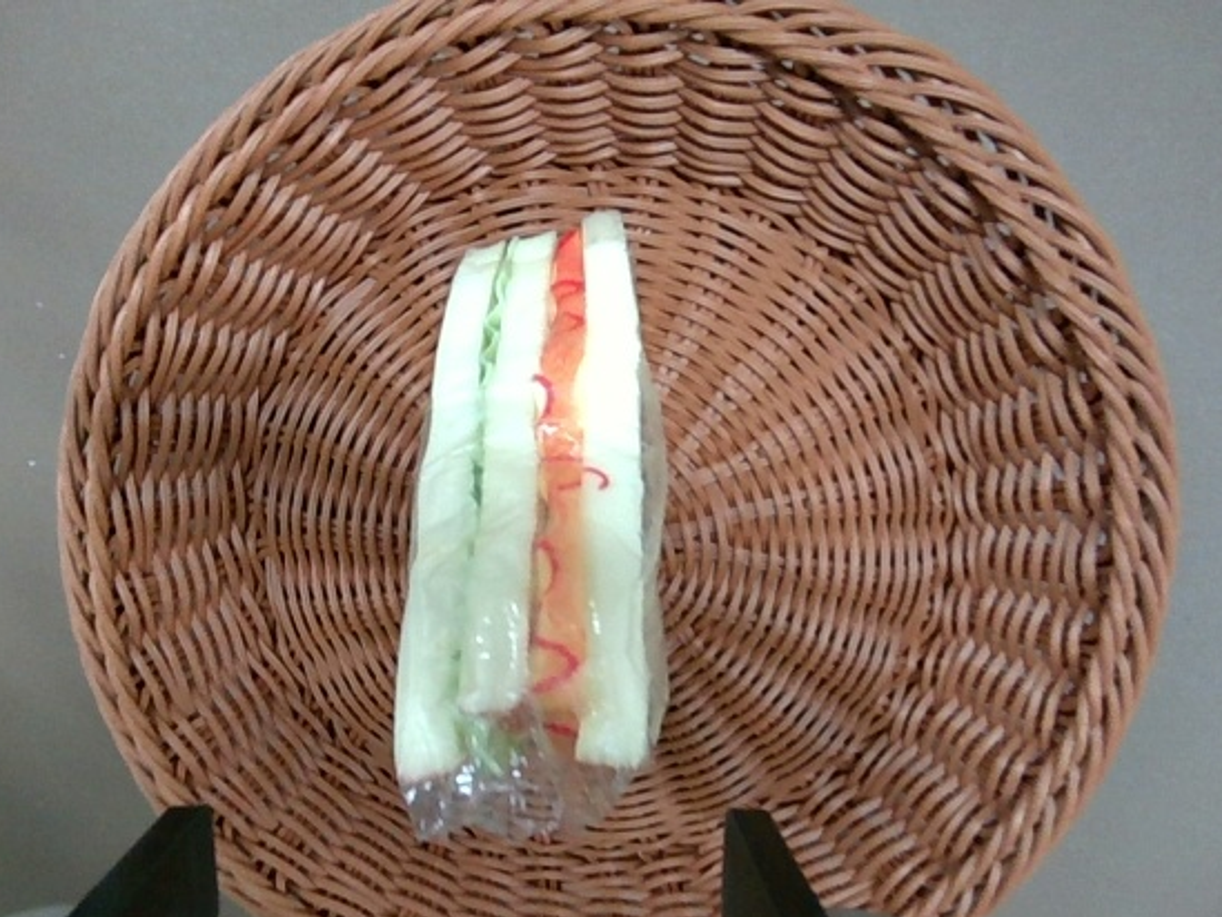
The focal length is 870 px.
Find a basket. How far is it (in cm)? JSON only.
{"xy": [891, 446], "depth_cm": 25.6}
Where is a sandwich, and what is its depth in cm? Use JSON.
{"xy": [535, 524], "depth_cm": 17.6}
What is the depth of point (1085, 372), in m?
0.211
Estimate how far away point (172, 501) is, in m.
0.254
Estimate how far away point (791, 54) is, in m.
0.196
